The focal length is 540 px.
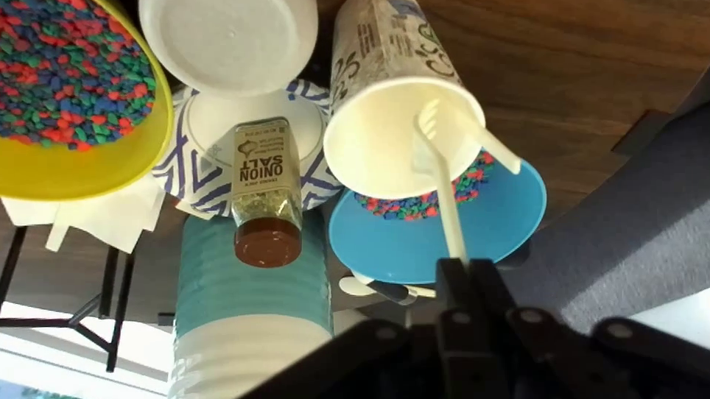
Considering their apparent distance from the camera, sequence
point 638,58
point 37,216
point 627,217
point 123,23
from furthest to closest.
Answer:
point 627,217, point 37,216, point 638,58, point 123,23

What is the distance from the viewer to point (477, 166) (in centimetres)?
47.2

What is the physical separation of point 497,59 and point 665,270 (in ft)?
4.073

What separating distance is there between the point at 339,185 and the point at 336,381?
34.0 centimetres

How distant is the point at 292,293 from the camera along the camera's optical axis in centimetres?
42.9

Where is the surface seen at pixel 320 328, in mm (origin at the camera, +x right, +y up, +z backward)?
(-28, -104, -431)

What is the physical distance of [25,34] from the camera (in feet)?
1.099

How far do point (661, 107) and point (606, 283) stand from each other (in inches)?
43.42

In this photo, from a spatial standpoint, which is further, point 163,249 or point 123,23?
point 163,249

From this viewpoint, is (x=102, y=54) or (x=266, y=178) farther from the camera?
(x=266, y=178)

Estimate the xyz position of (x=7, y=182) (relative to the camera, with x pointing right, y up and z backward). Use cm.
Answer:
(-23.2, 1.1, -36.9)

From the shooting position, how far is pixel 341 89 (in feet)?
0.952

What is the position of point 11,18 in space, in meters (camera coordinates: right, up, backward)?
(-0.197, 0.104, -0.323)

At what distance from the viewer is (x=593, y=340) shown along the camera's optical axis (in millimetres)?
117

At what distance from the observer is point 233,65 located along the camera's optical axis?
10.41 inches

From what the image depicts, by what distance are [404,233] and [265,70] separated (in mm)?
282

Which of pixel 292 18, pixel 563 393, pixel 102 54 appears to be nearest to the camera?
pixel 563 393

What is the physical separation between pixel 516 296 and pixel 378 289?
1123 mm

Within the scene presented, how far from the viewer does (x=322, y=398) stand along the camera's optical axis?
0.096m

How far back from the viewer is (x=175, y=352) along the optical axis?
42.2 cm

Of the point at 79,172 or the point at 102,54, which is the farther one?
the point at 79,172

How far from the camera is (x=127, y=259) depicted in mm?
548

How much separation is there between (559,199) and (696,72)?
16.6 cm
